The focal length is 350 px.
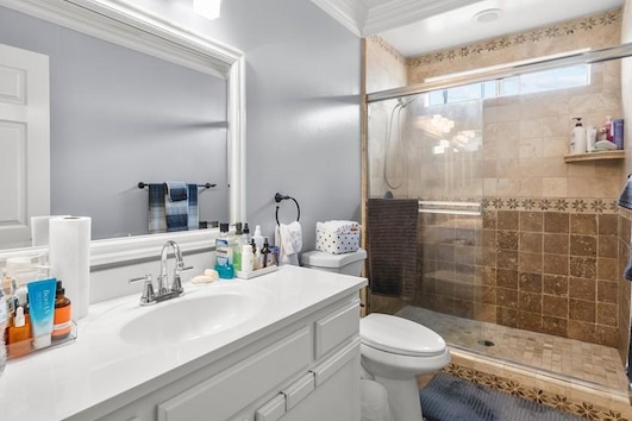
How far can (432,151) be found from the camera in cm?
240

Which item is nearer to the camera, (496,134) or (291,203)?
(291,203)

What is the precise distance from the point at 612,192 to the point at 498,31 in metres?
1.46

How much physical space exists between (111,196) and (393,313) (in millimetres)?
2010

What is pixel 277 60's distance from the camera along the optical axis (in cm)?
185

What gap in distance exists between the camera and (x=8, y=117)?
97cm

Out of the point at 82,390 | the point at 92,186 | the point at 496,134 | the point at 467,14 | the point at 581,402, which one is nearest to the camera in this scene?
the point at 82,390

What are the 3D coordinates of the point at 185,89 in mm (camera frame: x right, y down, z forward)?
(-546, -504, 1422)

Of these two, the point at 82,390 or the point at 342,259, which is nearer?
the point at 82,390

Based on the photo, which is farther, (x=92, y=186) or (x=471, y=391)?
(x=471, y=391)

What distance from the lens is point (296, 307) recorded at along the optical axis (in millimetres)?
1103

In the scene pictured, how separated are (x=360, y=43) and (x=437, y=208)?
4.42 ft

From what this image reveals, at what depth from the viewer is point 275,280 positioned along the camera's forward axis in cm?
145

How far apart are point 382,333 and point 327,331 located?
2.48 feet

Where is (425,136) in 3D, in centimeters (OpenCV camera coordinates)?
(75, -52, 242)

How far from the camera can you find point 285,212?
6.33 feet

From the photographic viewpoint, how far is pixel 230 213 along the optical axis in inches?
63.5

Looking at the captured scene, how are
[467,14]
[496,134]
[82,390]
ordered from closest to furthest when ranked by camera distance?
[82,390]
[467,14]
[496,134]

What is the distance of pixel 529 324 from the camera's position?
2886mm

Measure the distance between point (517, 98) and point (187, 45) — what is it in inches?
103

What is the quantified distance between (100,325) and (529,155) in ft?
10.0

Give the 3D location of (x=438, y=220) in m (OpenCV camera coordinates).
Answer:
(0.83, 0.06, 2.42)

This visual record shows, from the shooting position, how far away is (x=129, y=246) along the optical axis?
123cm
